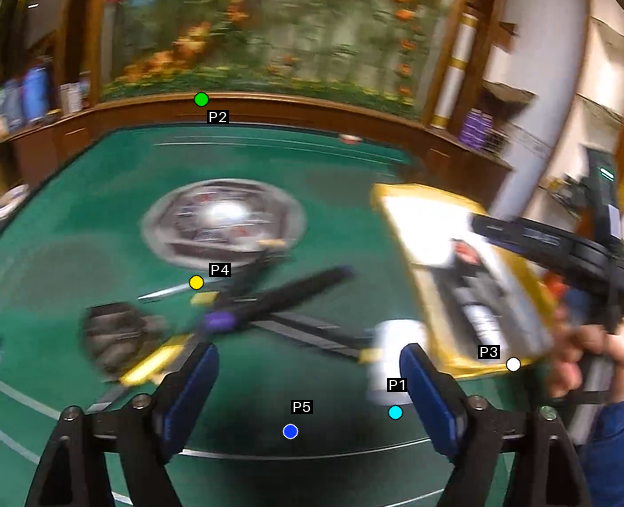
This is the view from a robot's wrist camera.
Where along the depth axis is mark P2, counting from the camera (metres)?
1.057 meters
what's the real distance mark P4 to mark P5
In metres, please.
0.154 meters
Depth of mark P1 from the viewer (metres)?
0.174 meters
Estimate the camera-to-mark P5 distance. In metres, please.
0.154 meters
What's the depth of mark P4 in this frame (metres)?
0.236 meters
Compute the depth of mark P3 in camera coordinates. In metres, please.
0.178 meters
